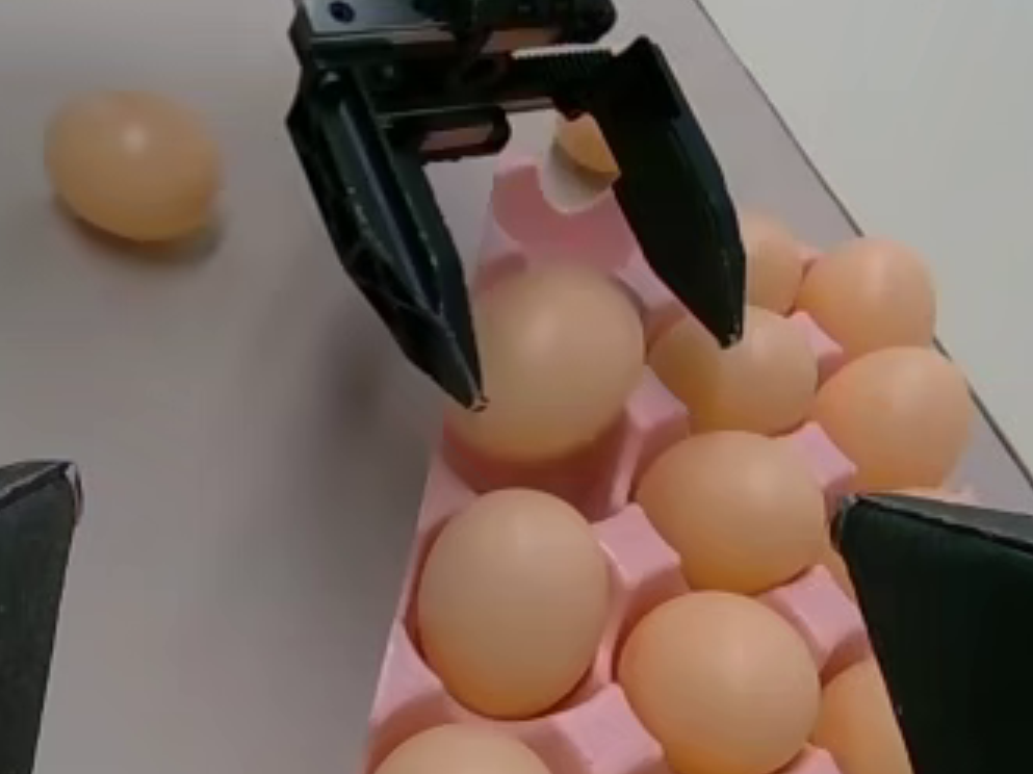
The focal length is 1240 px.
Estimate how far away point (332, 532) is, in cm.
30.0
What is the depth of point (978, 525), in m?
0.08
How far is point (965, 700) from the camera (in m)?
0.09
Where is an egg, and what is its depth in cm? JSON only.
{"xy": [553, 357], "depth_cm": 27.6}
